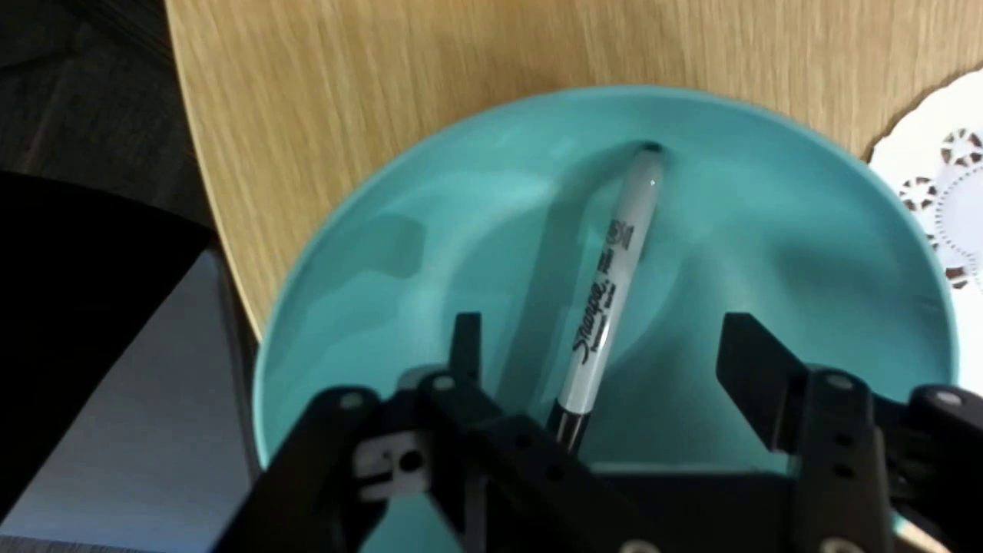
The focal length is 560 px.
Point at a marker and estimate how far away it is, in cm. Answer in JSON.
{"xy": [613, 280], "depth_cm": 17.2}
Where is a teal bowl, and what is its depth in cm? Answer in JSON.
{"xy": [798, 230], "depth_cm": 15.3}
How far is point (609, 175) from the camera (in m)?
0.171
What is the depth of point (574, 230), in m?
0.185
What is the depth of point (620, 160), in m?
0.164
